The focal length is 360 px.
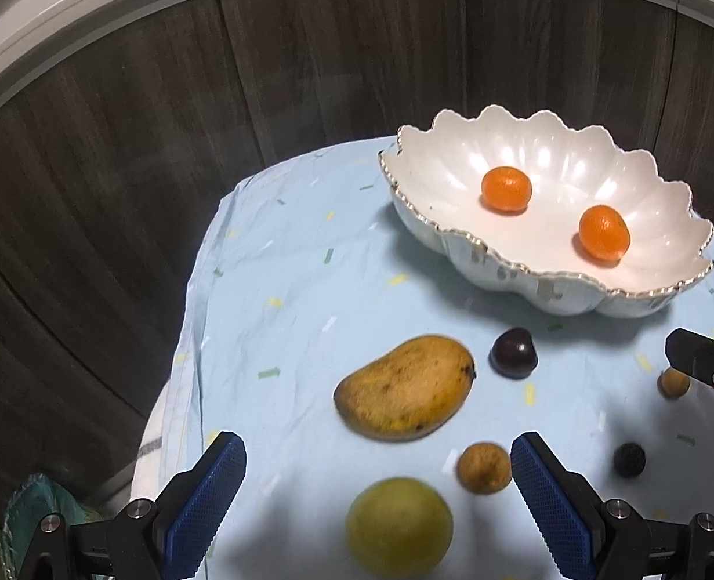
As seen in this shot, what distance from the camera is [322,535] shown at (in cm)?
14.4

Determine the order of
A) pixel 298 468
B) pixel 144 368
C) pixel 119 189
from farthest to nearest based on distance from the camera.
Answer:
pixel 144 368 → pixel 119 189 → pixel 298 468

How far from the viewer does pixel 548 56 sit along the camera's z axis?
1.435ft

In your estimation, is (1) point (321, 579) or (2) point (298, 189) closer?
(1) point (321, 579)

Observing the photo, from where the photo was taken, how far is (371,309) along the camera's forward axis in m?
0.244

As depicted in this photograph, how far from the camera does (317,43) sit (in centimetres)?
41.6

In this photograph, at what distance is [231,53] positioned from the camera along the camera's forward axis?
0.359 m

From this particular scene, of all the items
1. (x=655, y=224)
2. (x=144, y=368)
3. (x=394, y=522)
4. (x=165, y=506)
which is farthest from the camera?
(x=144, y=368)

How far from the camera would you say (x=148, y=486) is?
17.1 cm

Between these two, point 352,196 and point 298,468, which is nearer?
point 298,468

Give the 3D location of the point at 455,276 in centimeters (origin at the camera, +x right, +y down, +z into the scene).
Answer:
(7.3, -1.1, 25.7)

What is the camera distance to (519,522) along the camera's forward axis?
13.3cm

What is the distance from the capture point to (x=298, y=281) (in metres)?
0.271

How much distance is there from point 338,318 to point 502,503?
0.156 meters

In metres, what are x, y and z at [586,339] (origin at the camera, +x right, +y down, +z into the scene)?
(0.154, 0.029, 0.203)

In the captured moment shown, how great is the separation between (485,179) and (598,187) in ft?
0.457

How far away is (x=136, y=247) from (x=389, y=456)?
428mm

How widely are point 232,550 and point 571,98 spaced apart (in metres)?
0.695

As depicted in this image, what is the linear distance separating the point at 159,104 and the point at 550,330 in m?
0.467

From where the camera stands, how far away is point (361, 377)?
7.04 inches

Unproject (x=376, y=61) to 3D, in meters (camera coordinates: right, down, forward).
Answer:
(0.025, -0.369, 0.486)

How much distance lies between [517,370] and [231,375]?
0.584ft

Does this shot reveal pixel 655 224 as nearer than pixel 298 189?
Yes
